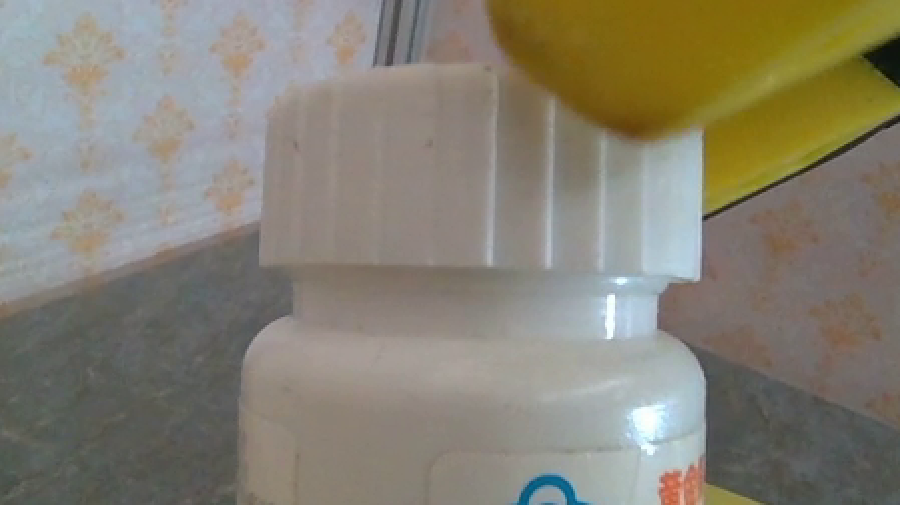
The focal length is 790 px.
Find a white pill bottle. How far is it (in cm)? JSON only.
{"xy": [466, 501], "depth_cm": 5.5}
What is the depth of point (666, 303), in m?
0.749
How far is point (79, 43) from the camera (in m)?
0.522
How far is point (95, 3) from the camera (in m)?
0.523
